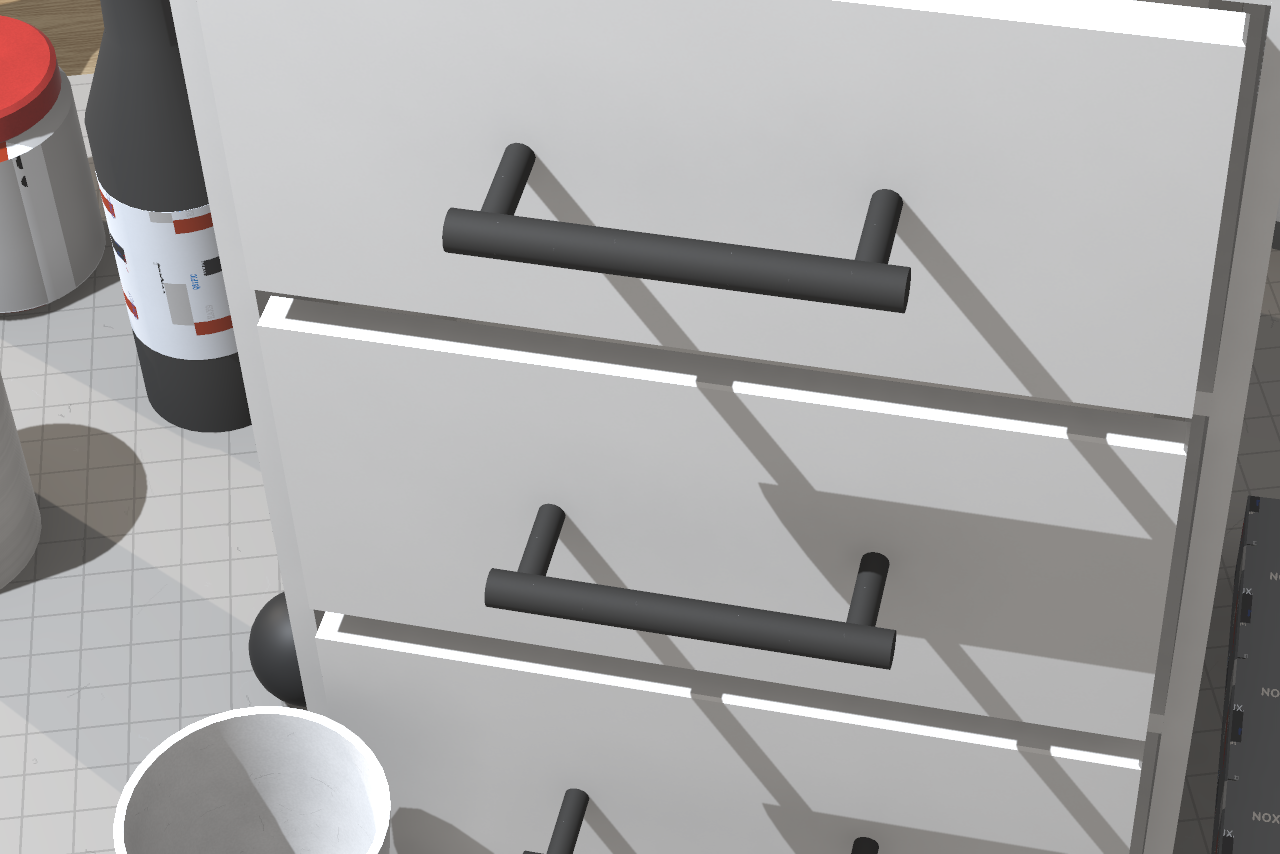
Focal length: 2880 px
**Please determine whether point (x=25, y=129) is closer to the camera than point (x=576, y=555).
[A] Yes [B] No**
[B] No

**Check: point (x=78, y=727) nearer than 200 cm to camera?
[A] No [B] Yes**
[B] Yes

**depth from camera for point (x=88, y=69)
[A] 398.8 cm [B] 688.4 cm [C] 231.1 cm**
[C] 231.1 cm

